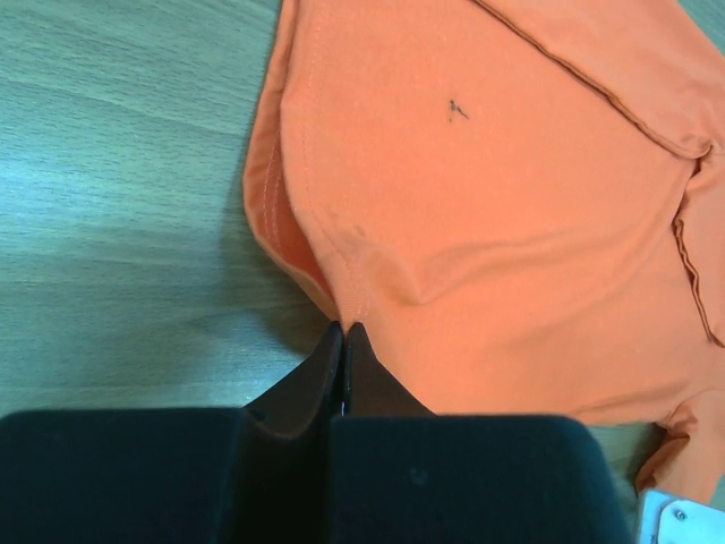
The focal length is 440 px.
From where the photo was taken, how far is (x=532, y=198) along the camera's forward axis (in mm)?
273

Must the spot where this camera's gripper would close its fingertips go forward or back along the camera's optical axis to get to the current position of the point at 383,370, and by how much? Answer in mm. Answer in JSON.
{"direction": "back", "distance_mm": 49}

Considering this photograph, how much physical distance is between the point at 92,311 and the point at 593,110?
0.316m

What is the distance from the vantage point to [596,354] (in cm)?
31.8

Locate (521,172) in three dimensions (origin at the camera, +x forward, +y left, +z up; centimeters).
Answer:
(26.7, -9.4, 6.4)

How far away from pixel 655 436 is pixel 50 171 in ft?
1.518

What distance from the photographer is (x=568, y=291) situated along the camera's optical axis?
0.295 metres

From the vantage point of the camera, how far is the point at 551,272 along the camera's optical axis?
11.20 inches

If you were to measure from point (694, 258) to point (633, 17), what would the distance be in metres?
0.201

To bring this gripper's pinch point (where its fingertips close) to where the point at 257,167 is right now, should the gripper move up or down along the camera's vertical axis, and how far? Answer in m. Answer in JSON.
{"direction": "up", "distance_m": 0.063}

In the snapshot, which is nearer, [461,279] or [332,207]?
[332,207]

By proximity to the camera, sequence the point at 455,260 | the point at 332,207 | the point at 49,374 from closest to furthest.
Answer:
1. the point at 49,374
2. the point at 332,207
3. the point at 455,260

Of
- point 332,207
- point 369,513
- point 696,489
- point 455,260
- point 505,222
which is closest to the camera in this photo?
point 369,513

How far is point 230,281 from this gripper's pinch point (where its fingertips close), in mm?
65

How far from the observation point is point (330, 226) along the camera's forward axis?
0.199m

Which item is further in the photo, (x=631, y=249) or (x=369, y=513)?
(x=631, y=249)

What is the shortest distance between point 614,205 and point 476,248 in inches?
5.46

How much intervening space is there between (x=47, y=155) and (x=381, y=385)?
0.144 metres

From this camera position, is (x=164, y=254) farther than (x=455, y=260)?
No

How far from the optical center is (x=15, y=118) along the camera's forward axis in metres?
0.146

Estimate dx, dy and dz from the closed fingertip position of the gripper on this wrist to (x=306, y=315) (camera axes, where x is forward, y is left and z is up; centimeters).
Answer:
(5.6, 2.2, -0.1)

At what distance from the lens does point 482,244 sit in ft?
0.824

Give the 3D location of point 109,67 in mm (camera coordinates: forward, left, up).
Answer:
(159, 93, 76)

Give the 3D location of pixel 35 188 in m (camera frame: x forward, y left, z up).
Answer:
(0.150, 0.113, 0.031)

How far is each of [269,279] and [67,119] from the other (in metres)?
0.093

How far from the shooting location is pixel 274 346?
0.652 ft

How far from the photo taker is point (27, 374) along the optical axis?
0.502 feet
